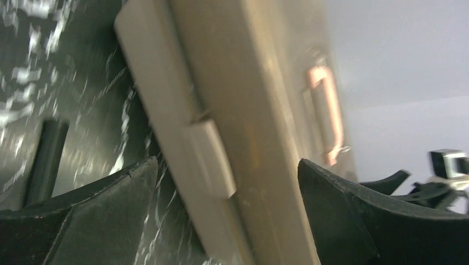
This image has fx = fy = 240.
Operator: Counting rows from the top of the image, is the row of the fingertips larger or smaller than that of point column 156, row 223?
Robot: smaller
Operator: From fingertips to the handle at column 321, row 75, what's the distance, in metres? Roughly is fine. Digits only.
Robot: 0.21
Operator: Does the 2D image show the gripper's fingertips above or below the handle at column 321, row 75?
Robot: below
